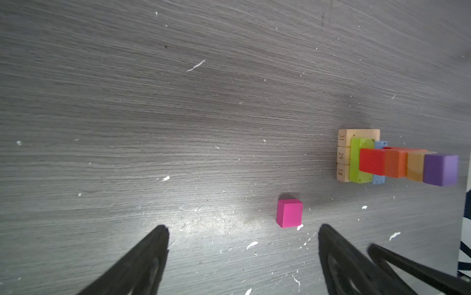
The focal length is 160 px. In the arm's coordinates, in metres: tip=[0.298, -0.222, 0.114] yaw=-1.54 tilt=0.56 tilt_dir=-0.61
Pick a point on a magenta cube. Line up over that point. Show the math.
Magenta cube: at (290, 207)
Spot straight below the gripper: (209, 186)
Gap right in the image ≈ 0.103 m
Gap up in the image ≈ -0.033 m
Image right, in the arm's axes = (cos(yaw), sin(yaw)) = (cos(-1.54), sin(-1.54)) = (0.031, -1.000)
Image up, in the arm's axes = (-sin(yaw), cos(yaw)) = (1.000, 0.031)
Move = gap right × image right + gap up × image up = 0.103 × (0.031, -1.000) + (-0.033) × (1.000, 0.031) = (-0.030, -0.104) m
Target = tip + move = (0.298, -0.222) + (-0.030, -0.104) = (0.268, -0.326) m
Distance to move = √((-0.030)² + (-0.104)²) = 0.108 m
Lined up to begin with (within 0.02 m)? 0.108 ≥ 0.02, so no
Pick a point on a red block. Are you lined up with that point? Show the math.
Red block: at (372, 157)
Spot straight below the gripper: (209, 186)
Gap right in the image ≈ 0.204 m
Gap up in the image ≈ 0.028 m
Image right, in the arm's axes = (cos(yaw), sin(yaw)) = (cos(-1.54), sin(-1.54)) = (0.031, -1.000)
Image up, in the arm's axes = (-sin(yaw), cos(yaw)) = (1.000, 0.031)
Move = gap right × image right + gap up × image up = 0.204 × (0.031, -1.000) + 0.028 × (1.000, 0.031) = (0.034, -0.203) m
Target = tip + move = (0.298, -0.222) + (0.034, -0.203) = (0.332, -0.425) m
Distance to move = √(0.034² + (-0.203)²) = 0.206 m
Lined up (within 0.02 m)? 0.206 ≥ 0.02, so no
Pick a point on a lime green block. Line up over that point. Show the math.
Lime green block: at (359, 176)
Spot straight below the gripper: (209, 186)
Gap right in the image ≈ 0.205 m
Gap up in the image ≈ 0.000 m
Image right, in the arm's axes = (cos(yaw), sin(yaw)) = (cos(-1.54), sin(-1.54)) = (0.031, -1.000)
Image up, in the arm's axes = (-sin(yaw), cos(yaw)) = (1.000, 0.031)
Move = gap right × image right + gap up × image up = 0.205 × (0.031, -1.000) + 0.000 × (1.000, 0.031) = (0.006, -0.205) m
Target = tip + move = (0.298, -0.222) + (0.006, -0.205) = (0.304, -0.427) m
Distance to move = √(0.006² + (-0.205)²) = 0.205 m
Lined up to begin with (within 0.02 m)? 0.205 ≥ 0.02, so no
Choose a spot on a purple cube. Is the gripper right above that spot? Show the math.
Purple cube: at (434, 164)
Spot straight below the gripper: (209, 186)
Gap right in the image ≈ 0.220 m
Gap up in the image ≈ 0.025 m
Image right, in the arm's axes = (cos(yaw), sin(yaw)) = (cos(-1.54), sin(-1.54)) = (0.031, -1.000)
Image up, in the arm's axes = (-sin(yaw), cos(yaw)) = (1.000, 0.031)
Move = gap right × image right + gap up × image up = 0.220 × (0.031, -1.000) + 0.025 × (1.000, 0.031) = (0.032, -0.219) m
Target = tip + move = (0.298, -0.222) + (0.032, -0.219) = (0.330, -0.441) m
Distance to move = √(0.032² + (-0.219)²) = 0.221 m
Lined up (within 0.02 m)? 0.221 ≥ 0.02, so no
